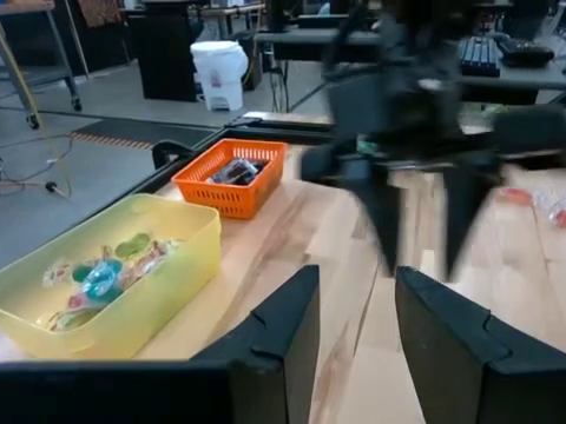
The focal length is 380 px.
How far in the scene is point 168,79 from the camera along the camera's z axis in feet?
13.899

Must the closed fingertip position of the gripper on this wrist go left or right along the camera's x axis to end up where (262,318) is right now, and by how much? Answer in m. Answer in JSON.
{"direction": "left", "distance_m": 0.026}

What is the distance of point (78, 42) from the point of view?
187.23 inches

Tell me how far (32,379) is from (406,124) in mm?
208

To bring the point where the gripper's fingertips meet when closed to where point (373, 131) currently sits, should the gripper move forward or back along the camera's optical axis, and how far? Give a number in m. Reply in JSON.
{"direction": "forward", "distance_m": 0.106}

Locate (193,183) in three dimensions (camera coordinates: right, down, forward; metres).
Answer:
(-0.111, -0.037, 0.501)

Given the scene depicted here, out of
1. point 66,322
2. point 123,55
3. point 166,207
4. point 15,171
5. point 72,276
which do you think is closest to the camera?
point 66,322

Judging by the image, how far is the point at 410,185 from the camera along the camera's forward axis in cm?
56.7

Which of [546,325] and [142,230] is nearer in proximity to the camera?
[546,325]

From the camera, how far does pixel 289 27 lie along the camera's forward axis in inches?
44.31

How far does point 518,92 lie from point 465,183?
2.613 ft

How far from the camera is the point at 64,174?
3007 mm

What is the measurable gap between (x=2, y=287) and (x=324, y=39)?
91.8cm

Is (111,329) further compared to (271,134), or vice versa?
(271,134)

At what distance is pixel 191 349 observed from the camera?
0.343 metres

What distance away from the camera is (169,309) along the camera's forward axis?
1.210 feet

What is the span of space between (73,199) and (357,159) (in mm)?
2753

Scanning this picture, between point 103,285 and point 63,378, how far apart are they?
1.203 ft

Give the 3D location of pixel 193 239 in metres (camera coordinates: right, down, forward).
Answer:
(-0.083, 0.026, 0.374)

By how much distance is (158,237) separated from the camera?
17.98 inches

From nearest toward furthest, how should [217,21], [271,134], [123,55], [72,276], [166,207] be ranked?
[72,276] → [166,207] → [271,134] → [217,21] → [123,55]

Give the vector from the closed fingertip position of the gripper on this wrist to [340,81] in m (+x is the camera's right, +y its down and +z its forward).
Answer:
(0.011, -0.094, 0.108)

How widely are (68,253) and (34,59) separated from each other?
4.830 m

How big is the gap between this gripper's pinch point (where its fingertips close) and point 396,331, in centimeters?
25.6

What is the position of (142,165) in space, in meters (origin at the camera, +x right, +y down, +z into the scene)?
(-1.065, -0.355, 3.048)

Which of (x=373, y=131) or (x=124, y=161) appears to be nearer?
(x=373, y=131)

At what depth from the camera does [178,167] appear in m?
0.653
